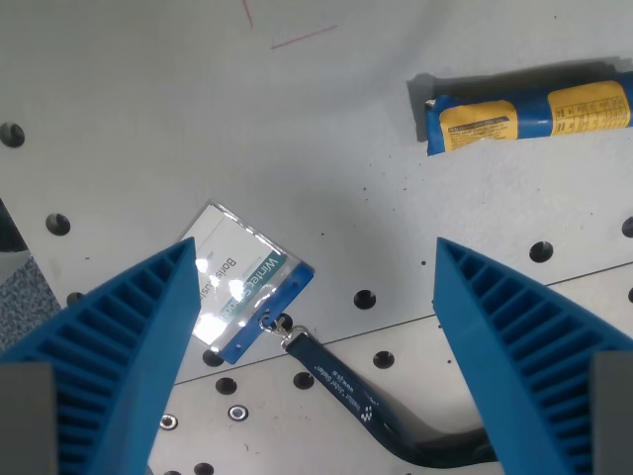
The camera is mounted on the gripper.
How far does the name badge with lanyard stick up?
0.8 inches
